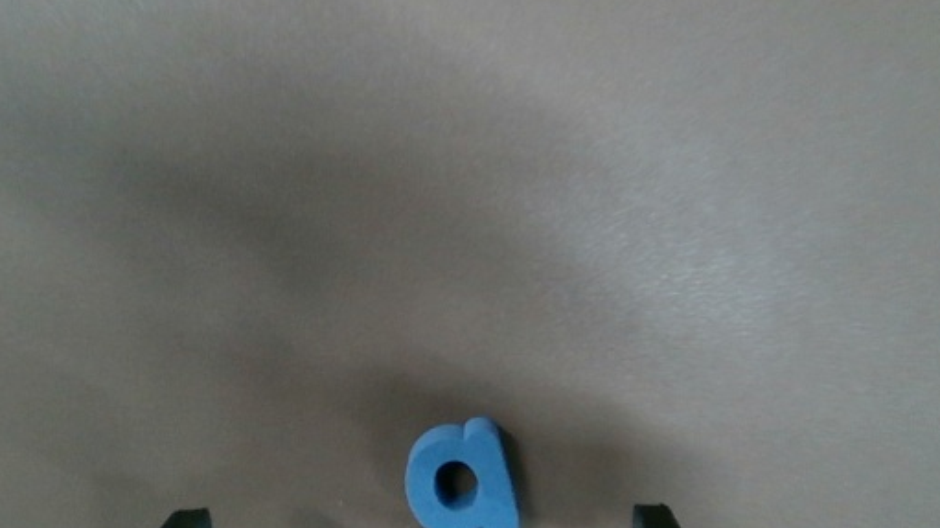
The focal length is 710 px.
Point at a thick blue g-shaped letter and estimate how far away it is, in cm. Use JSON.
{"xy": [473, 523], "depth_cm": 16.2}
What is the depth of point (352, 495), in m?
0.173
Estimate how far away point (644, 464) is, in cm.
17.2
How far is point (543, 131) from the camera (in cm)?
16.5
